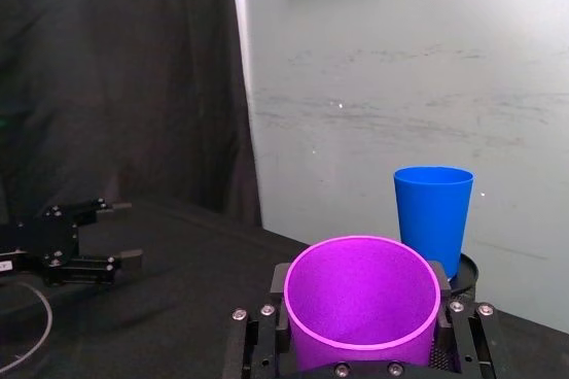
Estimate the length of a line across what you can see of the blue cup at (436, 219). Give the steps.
True size: about 5.1 cm
Edges: (398, 213), (464, 224)
Size in pixels = sqrt((464 - 398)^2 + (224 - 213)^2) = 67 px
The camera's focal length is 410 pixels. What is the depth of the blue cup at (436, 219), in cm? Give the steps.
Distance from the camera = focal length * true size / size in pixels = 410 * 5.1 / 67 = 31.2 cm
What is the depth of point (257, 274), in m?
0.532
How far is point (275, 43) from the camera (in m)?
0.994
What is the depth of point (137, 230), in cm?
69.3
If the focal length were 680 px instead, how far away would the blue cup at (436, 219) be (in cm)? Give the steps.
Distance from the camera = focal length * true size / size in pixels = 680 * 5.1 / 67 = 51.8 cm
